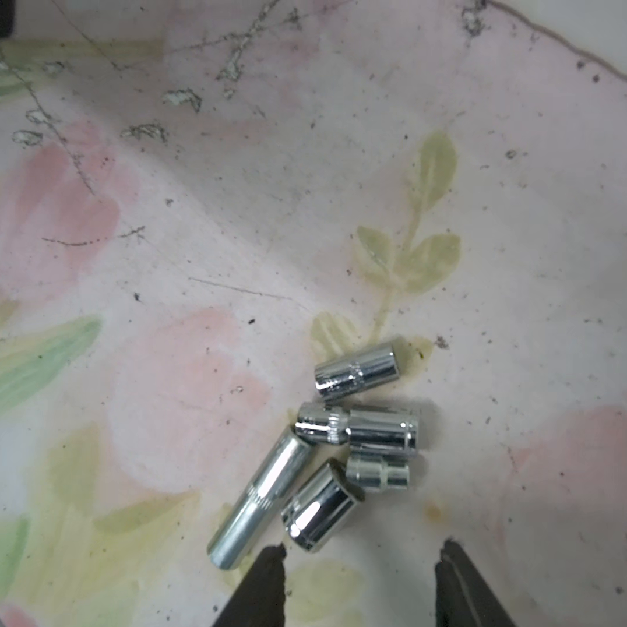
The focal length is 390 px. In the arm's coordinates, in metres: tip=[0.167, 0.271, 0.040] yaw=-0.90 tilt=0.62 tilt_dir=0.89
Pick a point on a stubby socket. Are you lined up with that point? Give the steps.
Stubby socket: pixel (321, 514)
Where the gripper would land if it went straight down: (373, 528)
Offset right in the picture: about -0.012 m
Offset up in the picture: about 0.007 m
Picture right, in the arm's axes = (cos(yaw), sin(yaw)) = (cos(-0.90), sin(-0.90)) = (0.622, -0.783)
Picture up, in the arm's axes = (-sin(yaw), cos(yaw)) = (0.783, 0.622)
Move = offset right * picture right + offset up * picture up = -0.012 * (0.622, -0.783) + 0.007 * (0.783, 0.622) = (-0.002, 0.014) m
Goal = tip + move = (0.167, 0.271) + (-0.002, 0.014) = (0.165, 0.285) m
Distance to move = sqrt((-0.002)^2 + 0.014^2) = 0.014 m
Lined up (within 0.02 m)? 0.014 < 0.02, so yes
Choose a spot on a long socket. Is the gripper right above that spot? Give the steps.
Long socket: pixel (257, 502)
Where the gripper would land if it went straight down: (373, 528)
Offset right in the picture: about -0.034 m
Offset up in the picture: about 0.009 m
Picture right, in the arm's axes = (cos(yaw), sin(yaw)) = (cos(-0.90), sin(-0.90)) = (0.622, -0.783)
Picture up, in the arm's axes = (-sin(yaw), cos(yaw)) = (0.783, 0.622)
Move = offset right * picture right + offset up * picture up = -0.034 * (0.622, -0.783) + 0.009 * (0.783, 0.622) = (-0.014, 0.032) m
Goal = tip + move = (0.167, 0.271) + (-0.014, 0.032) = (0.153, 0.303) m
Distance to move = sqrt((-0.014)^2 + 0.032^2) = 0.035 m
Lined up (within 0.02 m)? 0.035 >= 0.02, so no
